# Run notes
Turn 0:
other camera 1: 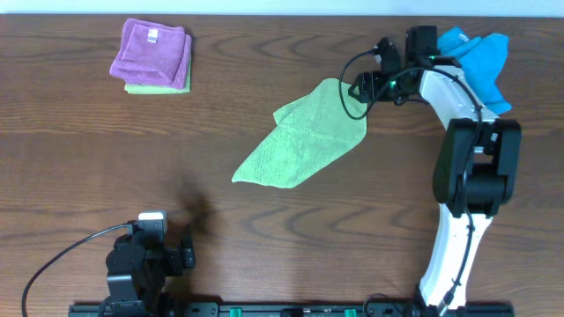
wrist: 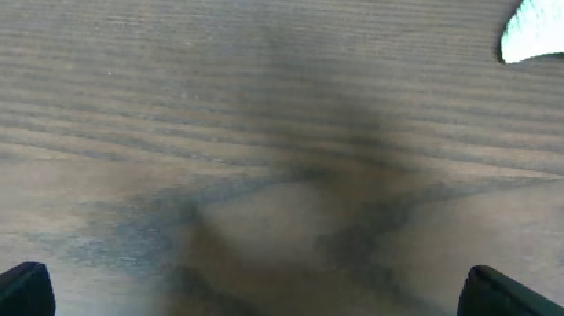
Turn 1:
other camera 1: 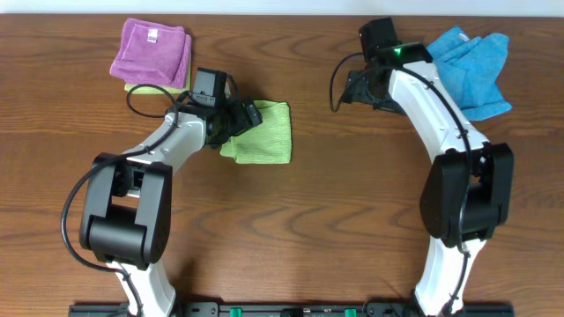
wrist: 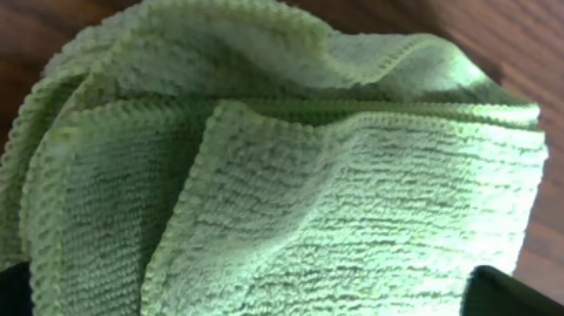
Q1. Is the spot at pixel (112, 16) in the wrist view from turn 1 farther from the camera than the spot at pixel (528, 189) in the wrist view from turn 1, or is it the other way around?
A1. spot at pixel (528, 189) in the wrist view from turn 1

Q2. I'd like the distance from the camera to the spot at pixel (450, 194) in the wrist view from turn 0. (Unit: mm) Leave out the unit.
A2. 203

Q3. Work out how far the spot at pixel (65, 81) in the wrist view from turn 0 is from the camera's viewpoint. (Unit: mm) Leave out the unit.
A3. 209

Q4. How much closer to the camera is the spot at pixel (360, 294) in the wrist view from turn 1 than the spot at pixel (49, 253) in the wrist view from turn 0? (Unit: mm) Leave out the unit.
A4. 49

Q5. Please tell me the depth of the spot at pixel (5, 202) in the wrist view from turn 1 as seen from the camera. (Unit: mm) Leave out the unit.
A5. 86

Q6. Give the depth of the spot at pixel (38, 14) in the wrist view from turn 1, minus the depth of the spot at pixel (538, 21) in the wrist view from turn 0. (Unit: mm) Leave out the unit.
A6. -153

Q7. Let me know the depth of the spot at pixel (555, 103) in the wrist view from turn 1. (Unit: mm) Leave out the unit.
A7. 197

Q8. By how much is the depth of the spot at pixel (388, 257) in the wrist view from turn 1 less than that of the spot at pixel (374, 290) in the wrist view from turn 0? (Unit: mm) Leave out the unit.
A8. 54

